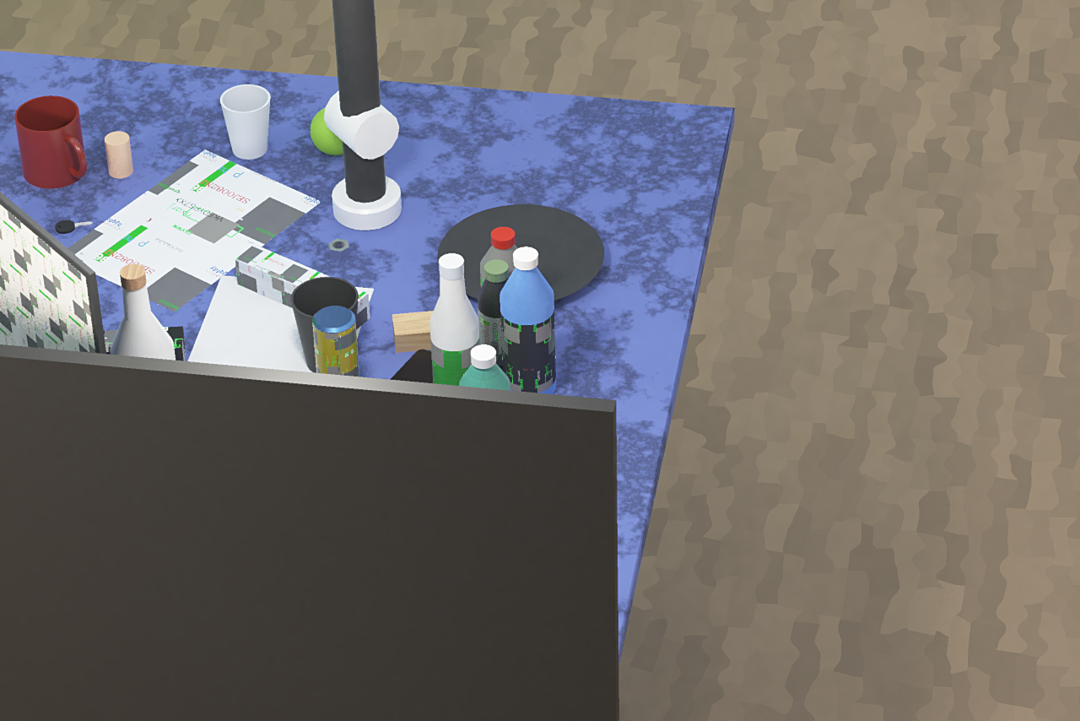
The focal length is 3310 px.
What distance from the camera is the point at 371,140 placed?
14.287 feet

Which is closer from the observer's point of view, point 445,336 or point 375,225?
point 445,336

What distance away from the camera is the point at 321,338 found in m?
4.072

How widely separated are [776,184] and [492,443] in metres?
2.264

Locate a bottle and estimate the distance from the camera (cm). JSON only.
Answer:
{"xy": [452, 324], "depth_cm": 403.3}

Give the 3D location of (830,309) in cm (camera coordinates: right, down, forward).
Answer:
(47.7, -8.4, 543.5)

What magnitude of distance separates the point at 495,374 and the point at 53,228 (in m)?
0.791

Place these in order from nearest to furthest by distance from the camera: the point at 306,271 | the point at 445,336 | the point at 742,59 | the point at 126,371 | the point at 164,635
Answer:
the point at 126,371, the point at 164,635, the point at 445,336, the point at 306,271, the point at 742,59

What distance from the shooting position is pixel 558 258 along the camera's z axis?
437.6 cm

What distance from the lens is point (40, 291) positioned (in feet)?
12.259

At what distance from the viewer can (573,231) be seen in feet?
14.455

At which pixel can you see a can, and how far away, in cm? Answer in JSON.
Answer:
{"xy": [336, 341], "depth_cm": 407.0}

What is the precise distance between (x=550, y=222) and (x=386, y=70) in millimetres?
1645

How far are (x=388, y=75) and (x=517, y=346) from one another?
1.975 metres

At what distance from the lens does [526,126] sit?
4.621 meters

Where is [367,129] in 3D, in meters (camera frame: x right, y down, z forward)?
(-0.226, -0.303, 4.340)

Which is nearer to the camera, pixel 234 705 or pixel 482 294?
pixel 234 705

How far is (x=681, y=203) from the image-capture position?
4.472m

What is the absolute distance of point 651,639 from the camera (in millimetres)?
4839
